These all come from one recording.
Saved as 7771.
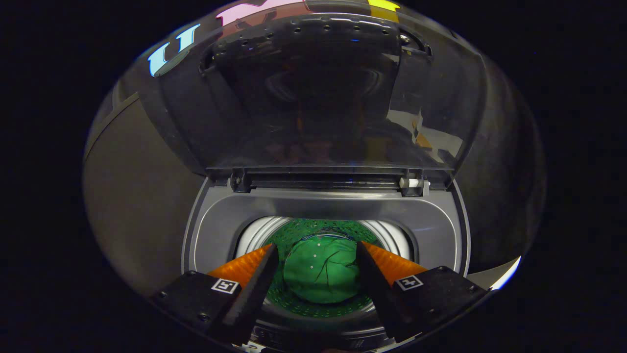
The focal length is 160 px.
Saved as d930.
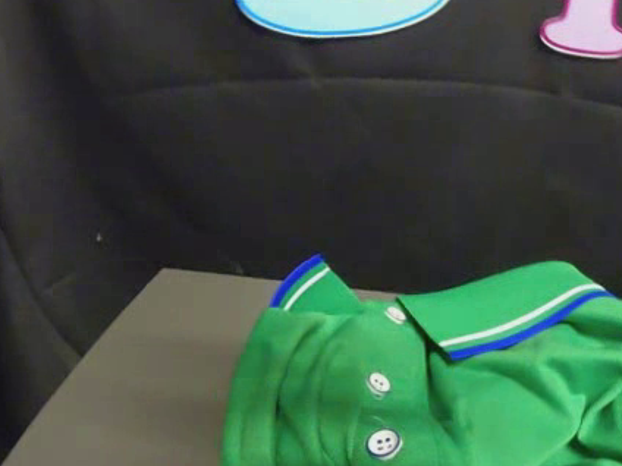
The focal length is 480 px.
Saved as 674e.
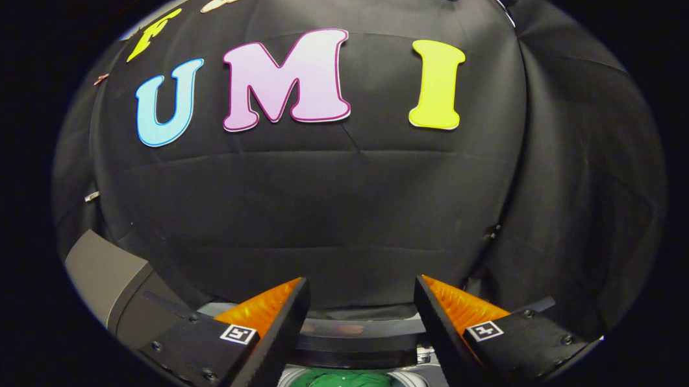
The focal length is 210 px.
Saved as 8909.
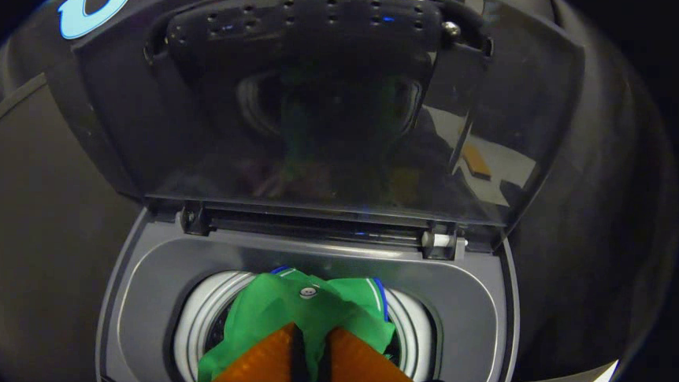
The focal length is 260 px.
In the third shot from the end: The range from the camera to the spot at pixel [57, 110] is 0.701 m.
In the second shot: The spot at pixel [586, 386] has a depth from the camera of 0.130 m.
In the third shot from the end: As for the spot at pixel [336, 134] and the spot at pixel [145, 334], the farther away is the spot at pixel [336, 134].
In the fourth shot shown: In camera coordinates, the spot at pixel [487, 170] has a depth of 0.179 m.
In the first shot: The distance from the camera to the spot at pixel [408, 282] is 0.062 m.
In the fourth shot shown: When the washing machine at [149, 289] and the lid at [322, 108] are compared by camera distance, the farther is the washing machine.
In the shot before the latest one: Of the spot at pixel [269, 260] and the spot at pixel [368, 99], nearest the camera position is the spot at pixel [368, 99].
